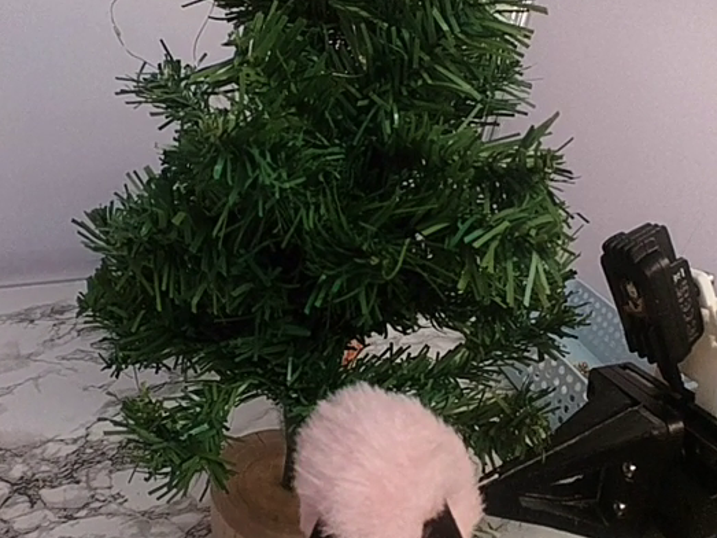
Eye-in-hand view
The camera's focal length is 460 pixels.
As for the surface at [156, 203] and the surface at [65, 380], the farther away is the surface at [65, 380].
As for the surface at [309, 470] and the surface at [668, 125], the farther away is the surface at [668, 125].
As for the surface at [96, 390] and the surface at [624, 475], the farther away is the surface at [96, 390].
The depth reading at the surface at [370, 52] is 16cm.
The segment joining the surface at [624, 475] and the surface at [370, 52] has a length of 20cm.
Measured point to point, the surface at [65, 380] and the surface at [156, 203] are 35cm apart.
